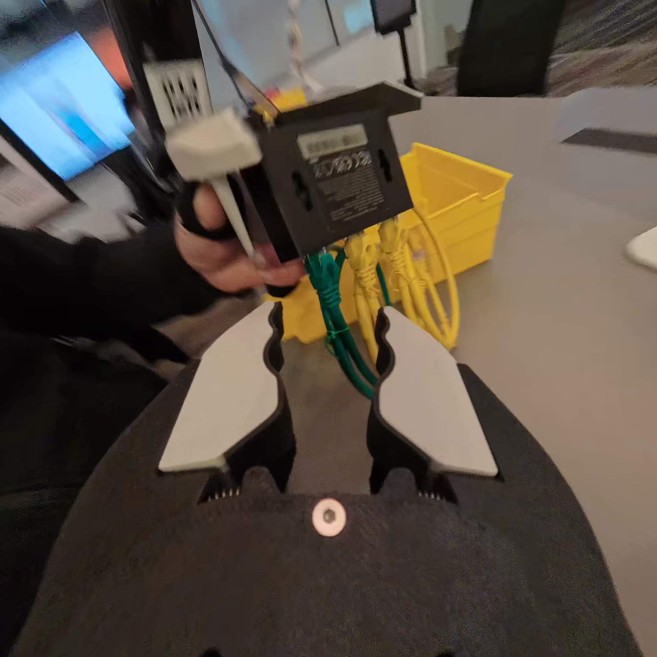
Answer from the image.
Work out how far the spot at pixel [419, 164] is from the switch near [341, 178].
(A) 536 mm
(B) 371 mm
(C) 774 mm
B

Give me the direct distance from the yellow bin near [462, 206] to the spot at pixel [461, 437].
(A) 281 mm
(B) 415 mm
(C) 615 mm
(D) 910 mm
A

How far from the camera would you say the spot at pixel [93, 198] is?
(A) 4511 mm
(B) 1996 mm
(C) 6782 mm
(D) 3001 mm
D

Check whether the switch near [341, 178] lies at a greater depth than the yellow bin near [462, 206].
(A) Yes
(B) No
B

